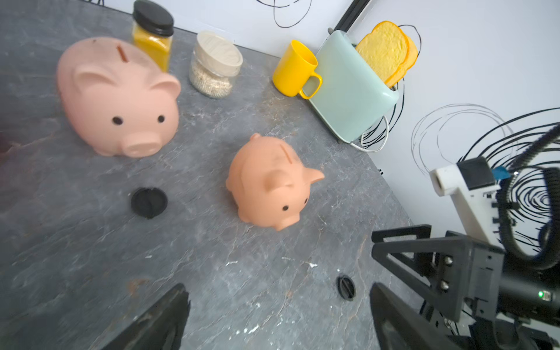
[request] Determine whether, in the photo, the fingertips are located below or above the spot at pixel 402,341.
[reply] In the photo, the fingertips are above the spot at pixel 402,341.
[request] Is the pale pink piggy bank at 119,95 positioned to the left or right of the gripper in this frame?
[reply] My answer: left.
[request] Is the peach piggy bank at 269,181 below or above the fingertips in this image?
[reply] The peach piggy bank at 269,181 appears above the fingertips in the image.
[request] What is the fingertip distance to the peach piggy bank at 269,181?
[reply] 13.7 cm.
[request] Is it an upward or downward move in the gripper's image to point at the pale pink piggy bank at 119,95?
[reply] I'd say up.
